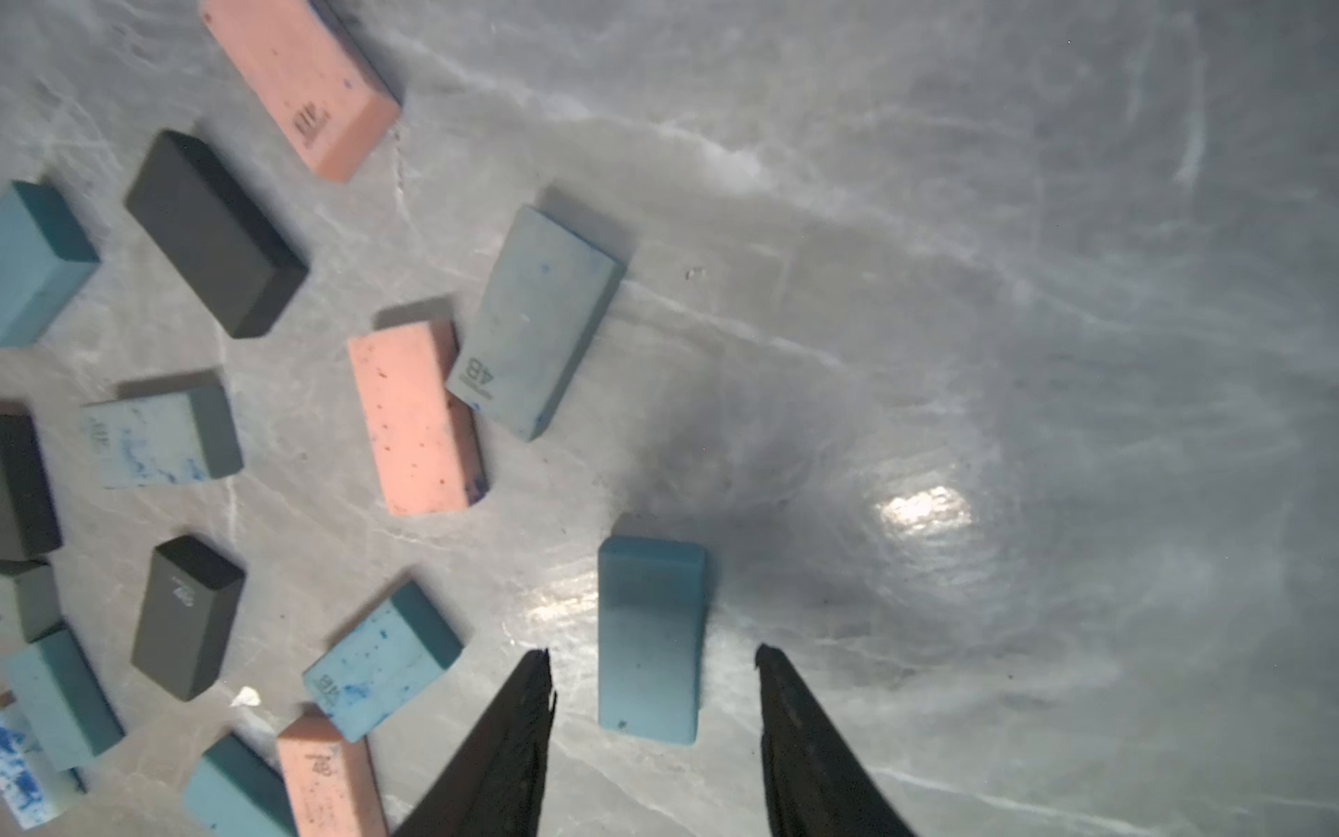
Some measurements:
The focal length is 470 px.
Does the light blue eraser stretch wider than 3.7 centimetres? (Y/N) N
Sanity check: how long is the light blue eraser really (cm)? 4.7 centimetres
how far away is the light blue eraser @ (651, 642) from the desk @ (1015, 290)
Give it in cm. 10.6 centimetres
